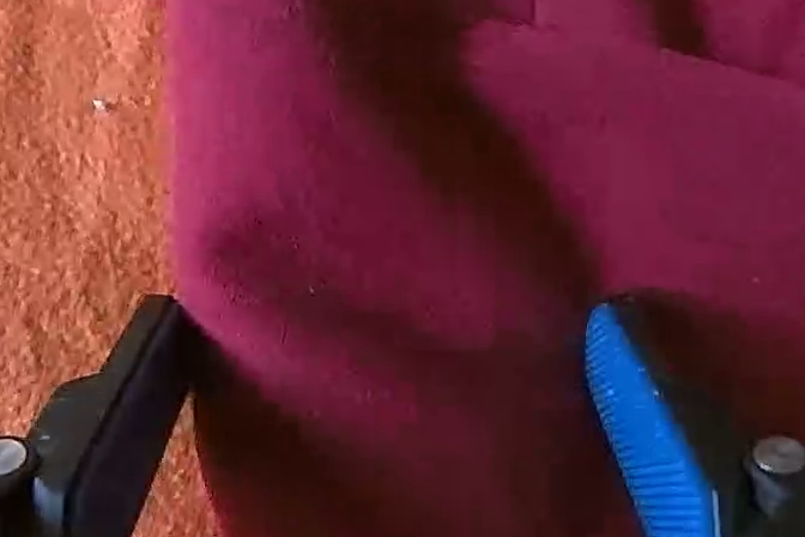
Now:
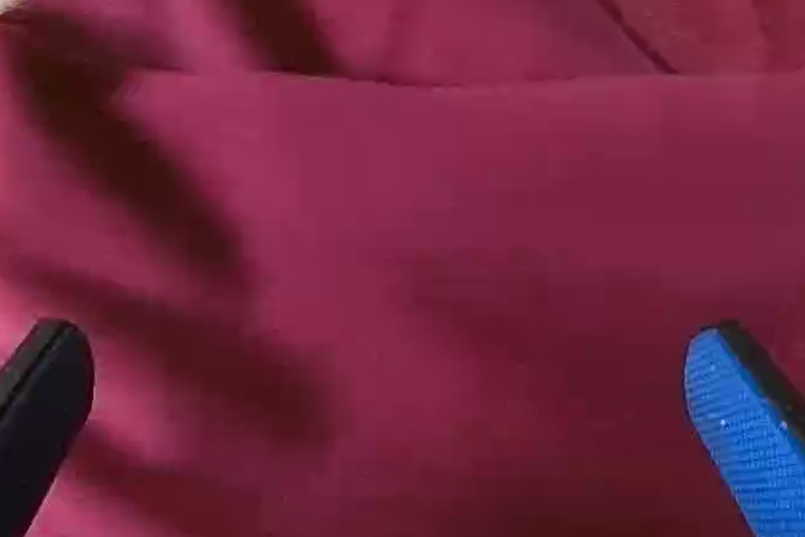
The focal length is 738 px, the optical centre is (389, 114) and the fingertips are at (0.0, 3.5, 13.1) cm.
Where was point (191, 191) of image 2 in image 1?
[541, 196]
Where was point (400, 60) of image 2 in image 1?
[790, 50]
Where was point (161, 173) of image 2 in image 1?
[503, 166]
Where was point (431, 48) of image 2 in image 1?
out of view
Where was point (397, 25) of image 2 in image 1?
[789, 4]
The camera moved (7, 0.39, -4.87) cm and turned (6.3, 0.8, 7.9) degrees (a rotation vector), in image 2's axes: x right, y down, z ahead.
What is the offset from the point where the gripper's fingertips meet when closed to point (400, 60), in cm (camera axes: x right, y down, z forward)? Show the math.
In image 1: (790, 50)
Lens distortion: too large to triangulate
Estimated depth ≈ 17.4 cm
Right of the camera = (x - centre x) * depth / focal length = (400 - 389) * 17.4 / 738 = 0.3 cm
Down from the camera = (y - centre y) * depth / focal length = (60 - 114) * 17.4 / 738 = -1.3 cm
Offset = (right, down, depth) - fingertips = (0.3, -1.3, 17.4) - (0.0, 3.5, 13.1) = (0.3, -4.8, 4.3) cm
Is that point where the fingertips would close? no
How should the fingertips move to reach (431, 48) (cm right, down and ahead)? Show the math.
In image 1: out of view, so can't triangulate
Estimated depth ≈ 17.5 cm
Right of the camera = (x - centre x) * depth / focal length = (431 - 389) * 17.5 / 738 = 1.0 cm
Down from the camera = (y - centre y) * depth / focal length = (48 - 114) * 17.5 / 738 = -1.6 cm
Offset = (right, down, depth) - fingertips = (1.0, -1.6, 17.5) - (0.0, 3.5, 13.1) = (1.0, -5.1, 4.4) cm
Is that point where the fingertips would close? no
